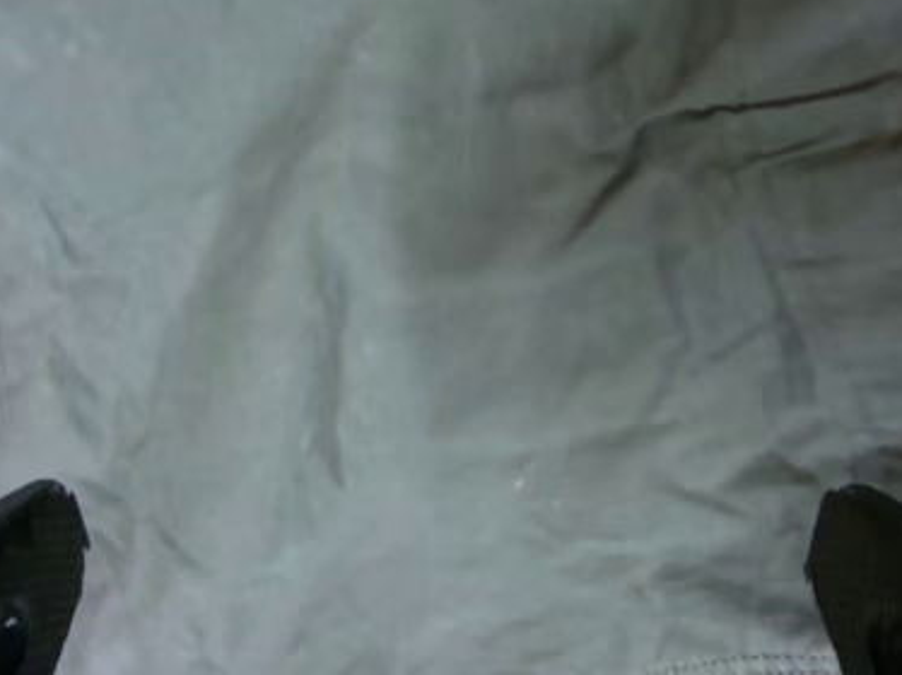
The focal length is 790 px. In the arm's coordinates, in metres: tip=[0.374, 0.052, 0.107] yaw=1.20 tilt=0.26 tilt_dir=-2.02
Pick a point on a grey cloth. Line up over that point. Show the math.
Grey cloth: pixel (461, 194)
Where the gripper would land: (565, 200)
Gap right in the picture ~ -0.026 m
Gap up in the picture ~ -0.002 m
Picture right, in the arm's axes = (cos(yaw), sin(yaw)) = (cos(1.20), sin(1.20)) = (0.362, 0.932)
Picture up, in the arm's axes = (-sin(yaw), cos(yaw)) = (-0.932, 0.362)
Move = gap right * picture right + gap up * picture up = -0.026 * (0.362, 0.932) + (-0.002) * (-0.932, 0.362) = (-0.008, -0.025) m
Goal = tip + move = (0.374, 0.052) + (-0.008, -0.025) = (0.366, 0.027) m
Distance to move = sqrt((-0.008)**2 + (-0.025)**2) = 0.026 m
Already lined up (within 0.02 m)? 0.026 >= 0.02, so no
